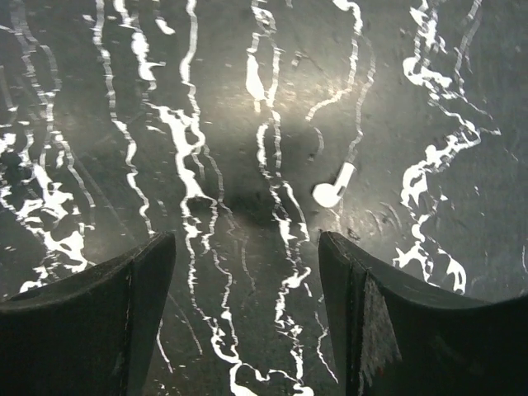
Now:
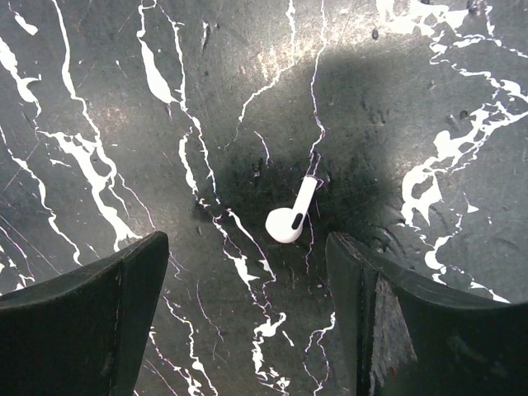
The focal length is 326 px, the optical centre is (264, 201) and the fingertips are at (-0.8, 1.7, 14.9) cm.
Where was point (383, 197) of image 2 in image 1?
[391, 184]
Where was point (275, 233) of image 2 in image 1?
[320, 200]
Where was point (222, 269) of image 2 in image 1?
[268, 228]
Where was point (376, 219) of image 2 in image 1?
[385, 198]
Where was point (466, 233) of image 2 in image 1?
[439, 214]
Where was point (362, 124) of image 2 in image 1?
[385, 134]
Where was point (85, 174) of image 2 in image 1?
[174, 141]
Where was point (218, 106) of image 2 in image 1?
[294, 107]
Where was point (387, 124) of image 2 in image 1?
[399, 137]
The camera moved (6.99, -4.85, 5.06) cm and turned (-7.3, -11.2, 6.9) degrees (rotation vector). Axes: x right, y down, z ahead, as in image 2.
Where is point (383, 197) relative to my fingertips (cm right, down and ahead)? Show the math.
In image 1: (391, 184)
Lens distortion: small
Without the rotation = (391, 184) rotated by (7.3, 11.2, -6.9) degrees = (469, 116)
Parallax in x = 469 − 383 = 86 px
Pixels from centre = 469 − 264 = 205 px
Depth = (focal length × move right − pixels from centre × move ahead) / parallax = (326 × 6.99 − 205 × 5.06) / 86 = (2278.74 − 1037.3) / 86 = 1241.44 / 86 = 14.4 cm
Right of the camera = (x − centre x) × depth / focal length = (383 − 264) × 14.4 / 326 = 5.3 cm
Down from the camera = (y − centre y) × depth / focal length = (197 − 201) × 14.4 / 326 = -0.2 cm
From the fingertips = (right, down, depth) − fingertips = (5.3, -0.2, 14.4) − (-0.8, 1.7, 14.9) = (6.1, -1.9, -0.5) cm
Between the fingers? no
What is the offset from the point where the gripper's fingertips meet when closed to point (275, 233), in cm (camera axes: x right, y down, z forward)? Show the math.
In image 1: (320, 200)
Lens distortion: small
Without the rotation = (320, 200) rotated by (7.3, 11.2, -6.9) degrees = (386, 146)
Parallax in x = 386 − 275 = 111 px
Pixels from centre = 386 − 264 = 122 px
Depth = (focal length × move right − pixels from centre × move ahead) / parallax = (326 × 6.99 − 122 × 5.06) / 111 = (2278.74 − 617.32) / 111 = 1661.42 / 111 = 15.0 cm
Right of the camera = (x − centre x) × depth / focal length = (275 − 264) × 15.0 / 326 = 0.5 cm
Down from the camera = (y − centre y) × depth / focal length = (233 − 201) × 15.0 / 326 = 1.5 cm
From the fingertips = (right, down, depth) − fingertips = (0.5, 1.5, 15.0) − (-0.8, 1.7, 14.9) = (1.3, -0.2, 0.1) cm
Between the fingers? yes
